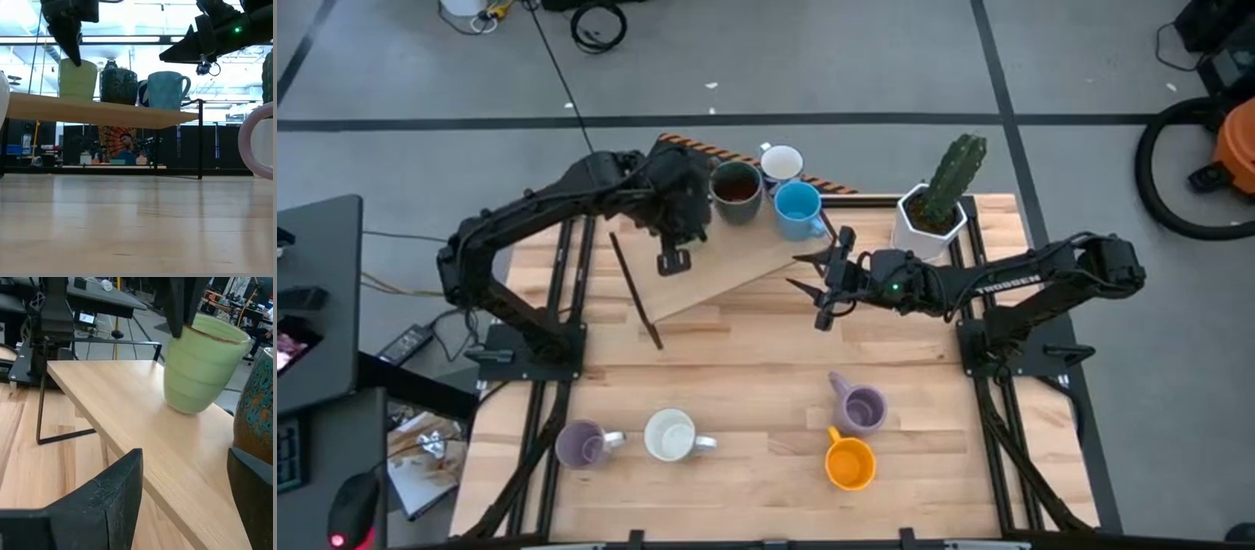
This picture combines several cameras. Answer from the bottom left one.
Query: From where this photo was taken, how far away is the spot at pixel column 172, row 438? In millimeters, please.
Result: 267 millimeters or so.
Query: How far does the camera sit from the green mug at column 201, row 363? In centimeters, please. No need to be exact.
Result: 26 centimeters from the camera.
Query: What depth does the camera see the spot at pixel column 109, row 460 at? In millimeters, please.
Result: Roughly 424 millimeters from the viewpoint.
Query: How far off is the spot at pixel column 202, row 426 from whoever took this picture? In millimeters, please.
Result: Its depth is about 303 millimeters.
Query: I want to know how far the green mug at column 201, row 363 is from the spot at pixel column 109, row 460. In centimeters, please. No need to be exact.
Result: My estimate is 24 centimeters.
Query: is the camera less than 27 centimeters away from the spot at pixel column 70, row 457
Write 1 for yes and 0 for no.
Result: 0
